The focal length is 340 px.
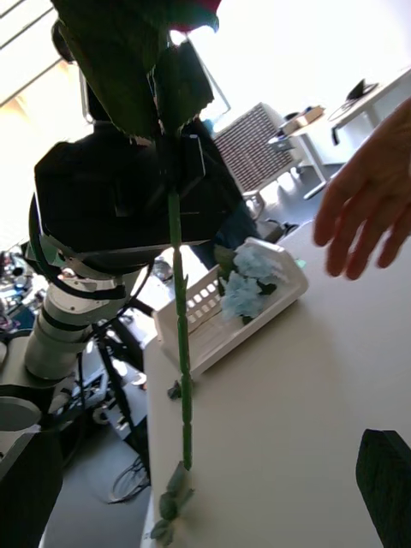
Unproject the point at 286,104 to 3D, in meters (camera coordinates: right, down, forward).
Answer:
(0.966, -1.944, 3.792)

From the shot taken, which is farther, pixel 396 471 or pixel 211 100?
pixel 211 100

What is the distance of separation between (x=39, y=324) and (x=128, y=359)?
2.726ft

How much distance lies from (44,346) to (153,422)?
424mm

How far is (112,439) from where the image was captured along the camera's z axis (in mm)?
2232

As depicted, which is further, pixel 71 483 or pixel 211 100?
pixel 71 483

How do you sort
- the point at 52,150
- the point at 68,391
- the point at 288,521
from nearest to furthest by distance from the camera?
the point at 52,150
the point at 288,521
the point at 68,391

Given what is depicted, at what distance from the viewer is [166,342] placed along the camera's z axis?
2.571 feet

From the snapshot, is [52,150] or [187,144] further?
[52,150]

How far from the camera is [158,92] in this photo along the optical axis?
0.492ft

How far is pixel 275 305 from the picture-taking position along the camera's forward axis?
2.538 feet

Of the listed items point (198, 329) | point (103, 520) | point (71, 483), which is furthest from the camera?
point (71, 483)

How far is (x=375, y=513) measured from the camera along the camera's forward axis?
9.0cm

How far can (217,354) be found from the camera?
2.508 feet

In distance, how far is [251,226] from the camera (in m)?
1.406

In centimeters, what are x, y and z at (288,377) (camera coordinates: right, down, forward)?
(16.2, 18.9, 62.2)

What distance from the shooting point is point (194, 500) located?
1.733 feet

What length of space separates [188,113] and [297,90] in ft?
12.927

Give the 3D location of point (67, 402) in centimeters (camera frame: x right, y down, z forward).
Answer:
(-101.9, 96.5, 254.3)

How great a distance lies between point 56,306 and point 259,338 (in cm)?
50.1

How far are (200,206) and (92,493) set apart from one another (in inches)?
87.49

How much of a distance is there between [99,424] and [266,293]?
2068 mm

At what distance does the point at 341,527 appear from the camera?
0.381 m
